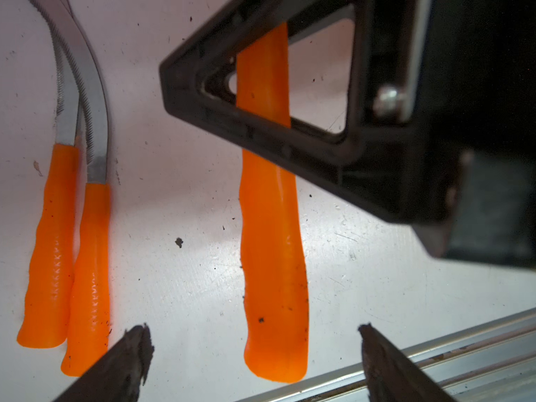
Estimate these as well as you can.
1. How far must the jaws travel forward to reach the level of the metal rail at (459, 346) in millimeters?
82 millimeters
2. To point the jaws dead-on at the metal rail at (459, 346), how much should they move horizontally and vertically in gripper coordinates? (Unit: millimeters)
right by 201 millimeters, down by 126 millimeters
